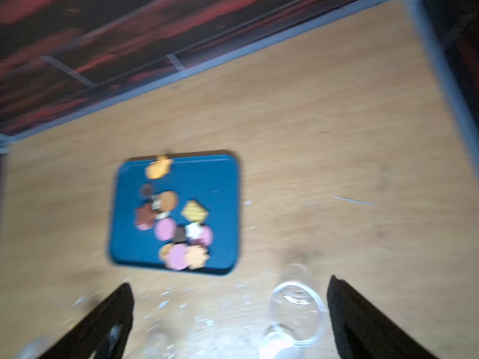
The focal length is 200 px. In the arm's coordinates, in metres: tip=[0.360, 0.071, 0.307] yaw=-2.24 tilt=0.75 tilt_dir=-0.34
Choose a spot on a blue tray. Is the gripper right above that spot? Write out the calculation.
Blue tray: pixel (203, 178)
Where the gripper would land: (277, 246)
Offset right in the picture ≈ -0.147 m
Offset up in the picture ≈ 0.125 m
Picture right, in the arm's axes = (cos(yaw), sin(yaw)) = (cos(-2.24), sin(-2.24)) = (-0.620, -0.784)
Picture up, in the arm's axes = (-sin(yaw), cos(yaw)) = (0.784, -0.620)
Move = offset right × picture right + offset up × picture up = -0.147 × (-0.620, -0.784) + 0.125 × (0.784, -0.620) = (0.189, 0.038) m
Goal = tip + move = (0.360, 0.071) + (0.189, 0.038) = (0.549, 0.109) m
Distance to move = √(0.189² + 0.038²) = 0.193 m
Lined up (within 0.02 m)? 0.193 ≥ 0.02, so no
